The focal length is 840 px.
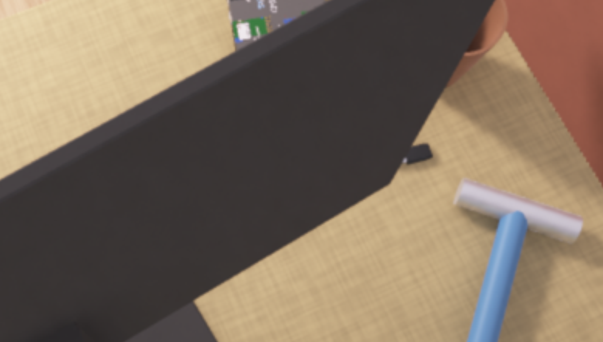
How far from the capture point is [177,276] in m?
0.522

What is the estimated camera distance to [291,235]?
24.34 inches

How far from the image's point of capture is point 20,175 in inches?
11.15

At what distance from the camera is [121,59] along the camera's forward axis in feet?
2.733

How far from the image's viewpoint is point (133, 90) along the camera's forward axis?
2.699 ft
